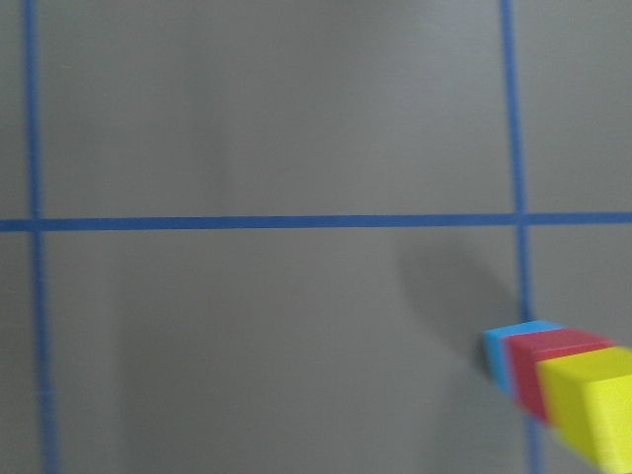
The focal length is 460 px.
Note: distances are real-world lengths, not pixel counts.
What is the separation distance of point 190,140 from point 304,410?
0.248 metres

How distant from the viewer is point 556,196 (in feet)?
1.293

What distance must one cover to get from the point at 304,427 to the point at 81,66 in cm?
35.7

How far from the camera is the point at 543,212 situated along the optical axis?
39.4 cm

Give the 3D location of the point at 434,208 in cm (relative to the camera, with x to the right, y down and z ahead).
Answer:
(10.2, -2.6, 39.8)

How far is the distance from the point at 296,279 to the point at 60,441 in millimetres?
233

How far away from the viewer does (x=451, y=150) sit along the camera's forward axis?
1.309 ft

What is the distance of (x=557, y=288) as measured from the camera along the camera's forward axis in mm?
392

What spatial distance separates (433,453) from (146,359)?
25.3 cm

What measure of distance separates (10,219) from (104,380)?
149 millimetres

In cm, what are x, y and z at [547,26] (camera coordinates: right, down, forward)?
(20.3, -18.6, 39.9)

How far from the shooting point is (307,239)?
392mm

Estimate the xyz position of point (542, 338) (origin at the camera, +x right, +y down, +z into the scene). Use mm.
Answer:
(163, 72, 330)

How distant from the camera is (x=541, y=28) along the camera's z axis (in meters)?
0.400

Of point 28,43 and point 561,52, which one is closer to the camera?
point 28,43

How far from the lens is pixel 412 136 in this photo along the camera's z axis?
1.315 ft

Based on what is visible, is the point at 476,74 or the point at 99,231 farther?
the point at 476,74

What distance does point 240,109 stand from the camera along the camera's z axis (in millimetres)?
403

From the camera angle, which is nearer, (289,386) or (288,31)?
(289,386)

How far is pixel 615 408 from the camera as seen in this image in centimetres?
25.0

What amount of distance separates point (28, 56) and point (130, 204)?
142mm
